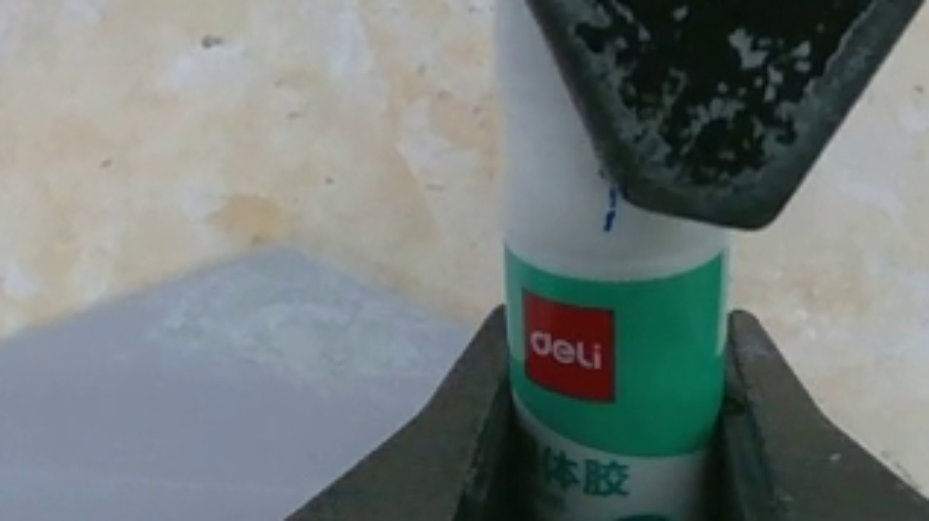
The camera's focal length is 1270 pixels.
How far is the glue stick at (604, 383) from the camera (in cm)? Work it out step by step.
Actual span ≈ 1.8 cm
Opposite edges: (513, 387), (721, 378)
Span in the image = √((721 - 513)² + (387 - 378)²) = 208 px
Depth = focal length · actual span / span in the image = 1270 · 1.8 / 208 = 11.0 cm
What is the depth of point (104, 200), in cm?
34.3
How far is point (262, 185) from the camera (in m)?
0.339
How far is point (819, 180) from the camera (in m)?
0.320
